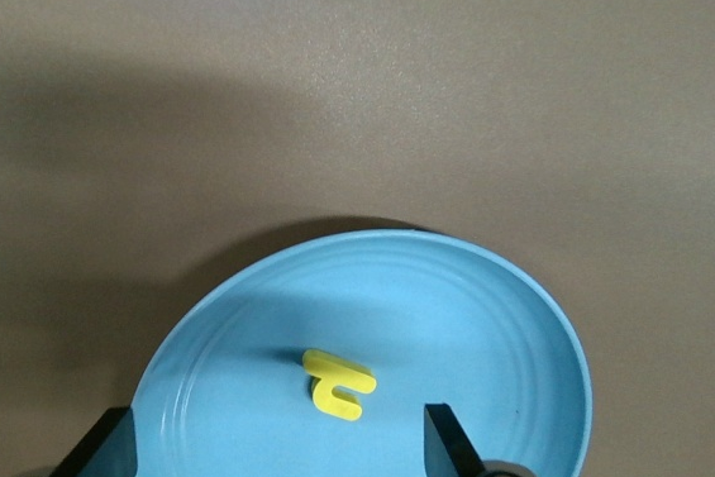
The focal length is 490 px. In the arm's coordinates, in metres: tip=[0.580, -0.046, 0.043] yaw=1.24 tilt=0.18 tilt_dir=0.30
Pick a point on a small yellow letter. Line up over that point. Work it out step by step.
Small yellow letter: at (330, 371)
Where the gripper would land: (274, 350)
Gap right in the picture ≈ 0.023 m
Gap up in the picture ≈ -0.008 m
Picture right, in the arm's axes = (cos(yaw), sin(yaw)) = (cos(1.24), sin(1.24)) = (0.325, 0.946)
Picture up, in the arm's axes = (-sin(yaw), cos(yaw)) = (-0.946, 0.325)
Move = gap right · picture right + gap up · picture up = 0.023 · (0.325, 0.946) + (-0.008) · (-0.946, 0.325) = (0.015, 0.019) m
Target = tip + move = (0.580, -0.046) + (0.015, 0.019) = (0.595, -0.027) m
Length of the move = √(0.015² + 0.019²) = 0.024 m
Lined up already (within 0.02 m)? 0.024 ≥ 0.02, so no
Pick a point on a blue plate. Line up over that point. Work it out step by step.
Blue plate: at (452, 327)
Where the gripper would land: (274, 350)
Gap right in the picture ≈ 0.077 m
Gap up in the picture ≈ 0.004 m
Picture right, in the arm's axes = (cos(yaw), sin(yaw)) = (cos(1.24), sin(1.24)) = (0.325, 0.946)
Picture up, in the arm's axes = (-sin(yaw), cos(yaw)) = (-0.946, 0.325)
Move = gap right · picture right + gap up · picture up = 0.077 · (0.325, 0.946) + 0.004 · (-0.946, 0.325) = (0.021, 0.074) m
Target = tip + move = (0.580, -0.046) + (0.021, 0.074) = (0.601, 0.028) m
Length of the move = √(0.021² + 0.074²) = 0.077 m
Lined up already (within 0.02 m)? 0.077 ≥ 0.02, so no
